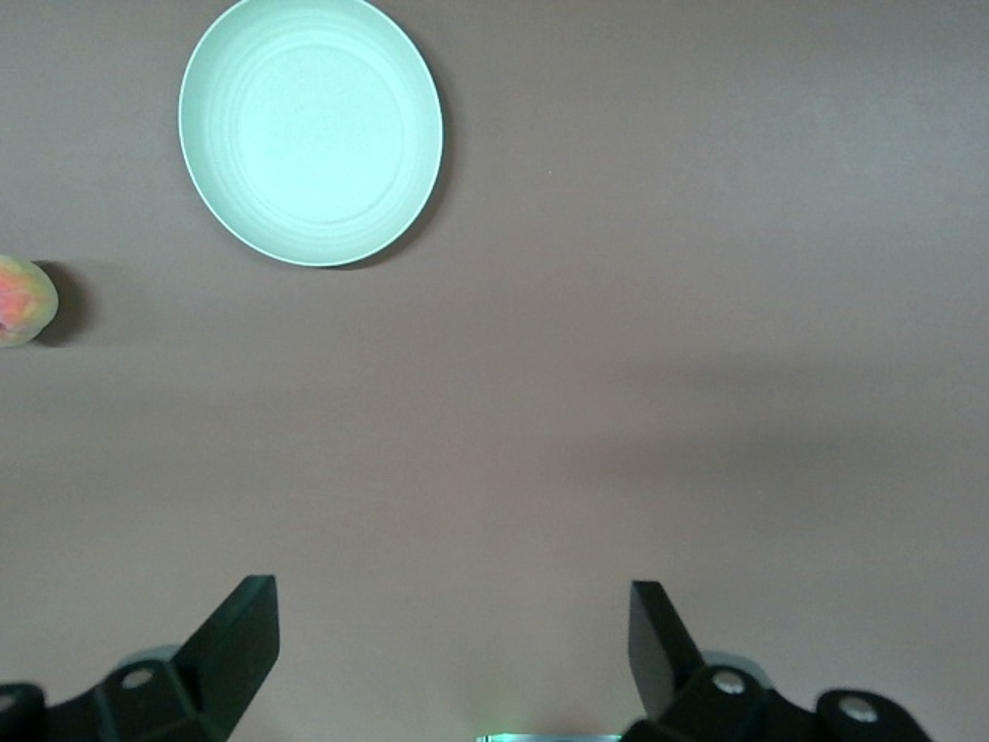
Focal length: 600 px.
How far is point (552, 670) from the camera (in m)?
0.655
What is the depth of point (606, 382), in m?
0.583
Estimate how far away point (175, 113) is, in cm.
53.0
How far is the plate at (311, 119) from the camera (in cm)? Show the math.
Real size ≈ 22.7 cm
Opposite edges: (180, 132), (442, 132)
Size in pixels = 442 - 180 = 262 px
Depth = focal length · real size / size in pixels = 600 · 22.7 / 262 = 52.0 cm
